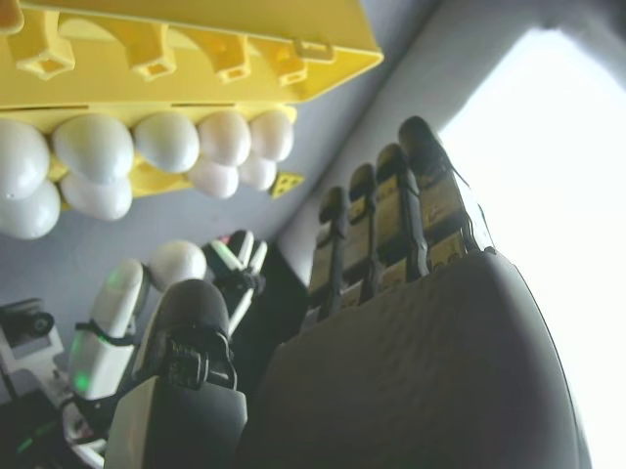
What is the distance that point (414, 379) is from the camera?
60mm

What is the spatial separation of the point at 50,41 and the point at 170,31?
0.077 m

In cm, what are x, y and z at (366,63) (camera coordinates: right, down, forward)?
(2.2, -11.7, 20.6)

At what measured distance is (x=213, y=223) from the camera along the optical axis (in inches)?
16.04

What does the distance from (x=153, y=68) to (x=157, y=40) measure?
18 millimetres

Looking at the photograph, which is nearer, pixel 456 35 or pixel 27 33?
pixel 27 33

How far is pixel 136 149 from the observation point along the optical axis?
0.198 metres

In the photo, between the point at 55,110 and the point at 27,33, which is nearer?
the point at 27,33

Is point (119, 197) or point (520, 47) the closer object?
point (119, 197)

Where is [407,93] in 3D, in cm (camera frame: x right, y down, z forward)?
(8.0, -16.0, 33.7)

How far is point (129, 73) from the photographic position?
17.2 centimetres

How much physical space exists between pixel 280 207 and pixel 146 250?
0.623ft

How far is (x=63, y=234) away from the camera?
26.9cm

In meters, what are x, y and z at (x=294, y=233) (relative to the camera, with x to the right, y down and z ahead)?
(-0.066, -0.019, 0.563)

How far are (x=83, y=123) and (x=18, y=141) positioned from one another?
0.030 metres

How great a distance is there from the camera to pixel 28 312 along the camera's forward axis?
326mm

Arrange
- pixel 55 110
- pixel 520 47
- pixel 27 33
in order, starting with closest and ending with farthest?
1. pixel 27 33
2. pixel 55 110
3. pixel 520 47

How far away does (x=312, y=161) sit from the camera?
1.367ft

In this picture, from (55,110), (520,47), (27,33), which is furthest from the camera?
(520,47)

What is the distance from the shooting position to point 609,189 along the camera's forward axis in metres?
0.281

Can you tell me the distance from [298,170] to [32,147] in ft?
0.929

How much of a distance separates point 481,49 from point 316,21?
19.5 cm

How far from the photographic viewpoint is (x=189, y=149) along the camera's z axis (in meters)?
0.204
